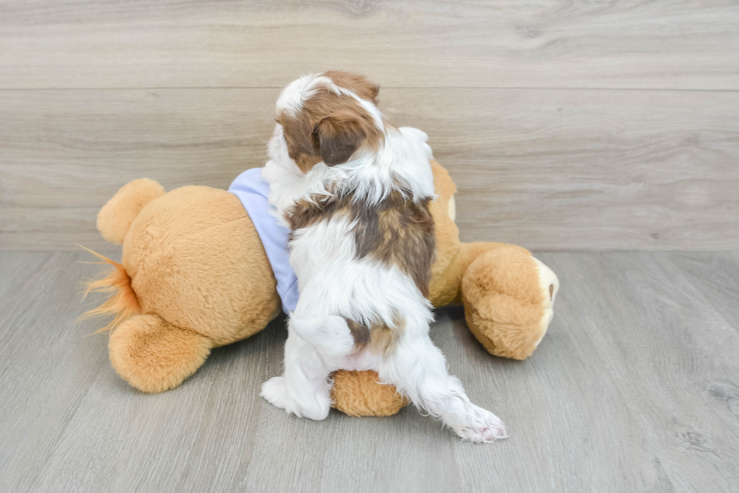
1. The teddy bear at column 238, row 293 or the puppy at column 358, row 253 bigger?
teddy bear
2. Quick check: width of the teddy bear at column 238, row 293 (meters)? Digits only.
0.201
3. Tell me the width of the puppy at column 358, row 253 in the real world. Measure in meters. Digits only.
0.110
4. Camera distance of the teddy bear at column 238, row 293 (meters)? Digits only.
0.575
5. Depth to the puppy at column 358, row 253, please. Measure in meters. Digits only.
0.508
